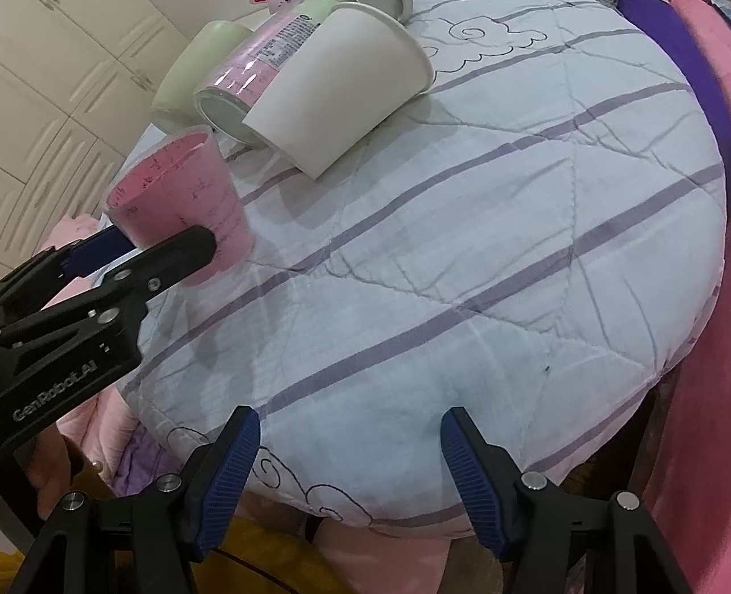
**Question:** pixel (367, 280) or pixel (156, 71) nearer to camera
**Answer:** pixel (367, 280)

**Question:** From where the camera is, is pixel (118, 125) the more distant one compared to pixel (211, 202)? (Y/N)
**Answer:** Y

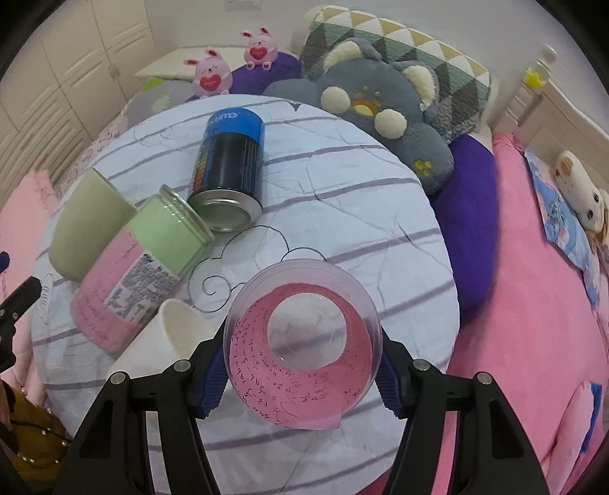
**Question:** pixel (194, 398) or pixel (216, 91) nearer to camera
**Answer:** pixel (194, 398)

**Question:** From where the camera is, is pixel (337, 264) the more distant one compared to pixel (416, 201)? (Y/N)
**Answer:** N

